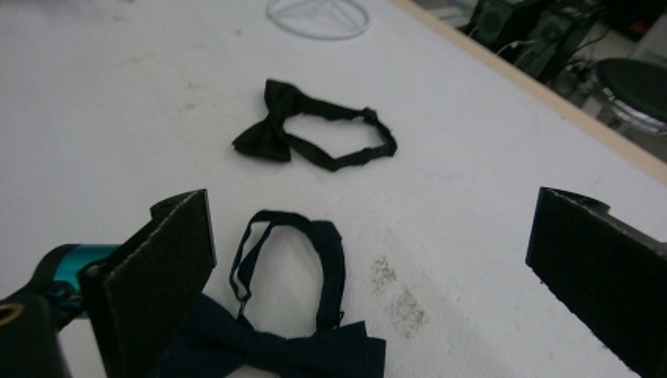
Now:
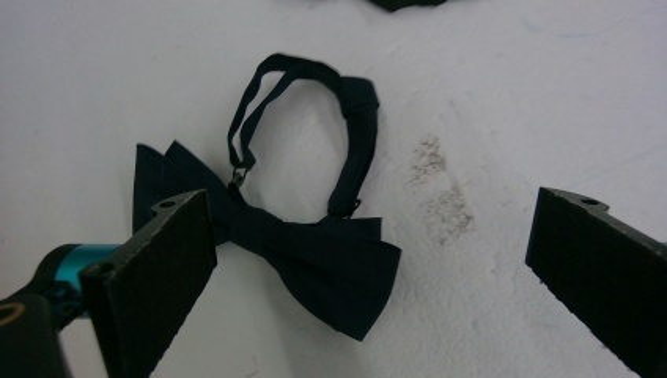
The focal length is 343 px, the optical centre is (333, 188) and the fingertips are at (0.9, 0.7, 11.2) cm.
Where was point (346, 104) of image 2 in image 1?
[317, 241]
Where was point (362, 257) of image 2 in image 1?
[357, 353]
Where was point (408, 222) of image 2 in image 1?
[379, 325]
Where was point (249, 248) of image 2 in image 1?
[263, 367]
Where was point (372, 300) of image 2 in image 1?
out of view
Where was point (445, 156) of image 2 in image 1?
[394, 269]
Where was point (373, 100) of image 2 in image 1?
[336, 235]
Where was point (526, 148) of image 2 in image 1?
[446, 255]
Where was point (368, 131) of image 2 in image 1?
[338, 258]
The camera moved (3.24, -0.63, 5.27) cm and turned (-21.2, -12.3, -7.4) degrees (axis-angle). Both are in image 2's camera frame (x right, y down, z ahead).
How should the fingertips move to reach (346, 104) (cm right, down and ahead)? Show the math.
In image 1: (317, 241)
Lens distortion: small
Corrected for the turn = (317, 241) rotated by (21.2, 12.3, 7.4) degrees = (394, 115)
Parallax in x = 394 - 346 = 48 px
Pixels from centre = 394 - 333 = 61 px
Depth = (focal length · move right - pixels from centre · move ahead) / parallax = (343 · 3.24 - 61 · 5.27) / 48 = (1111.32 - 321.47) / 48 = 789.85 / 48 = 16.5 cm
Right of the camera = (x - centre x) · depth / focal length = (346 - 333) · 16.5 / 343 = 0.6 cm
Down from the camera = (y - centre y) · depth / focal length = (104 - 188) · 16.5 / 343 = -4.0 cm
Offset = (right, down, depth) - fingertips = (0.6, -4.0, 16.5) - (0.9, 0.7, 11.2) = (-0.3, -4.7, 5.3) cm
Is that point where the fingertips would close? no
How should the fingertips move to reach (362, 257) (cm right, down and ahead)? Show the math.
In image 1: (357, 353)
Lens distortion: small
Corrected for the turn = (357, 353) rotated by (21.2, 12.3, 7.4) degrees = (415, 224)
Parallax in x = 415 - 362 = 53 px
Pixels from centre = 415 - 333 = 82 px
Depth = (focal length · move right - pixels from centre · move ahead) / parallax = (343 · 3.24 - 82 · 5.27) / 53 = (1111.32 - 432.14) / 53 = 679.18 / 53 = 12.8 cm
Right of the camera = (x - centre x) · depth / focal length = (362 - 333) · 12.8 / 343 = 1.1 cm
Down from the camera = (y - centre y) · depth / focal length = (257 - 188) · 12.8 / 343 = 2.6 cm
Offset = (right, down, depth) - fingertips = (1.1, 2.6, 12.8) - (0.9, 0.7, 11.2) = (0.2, 1.9, 1.6) cm
Is that point where the fingertips would close? no
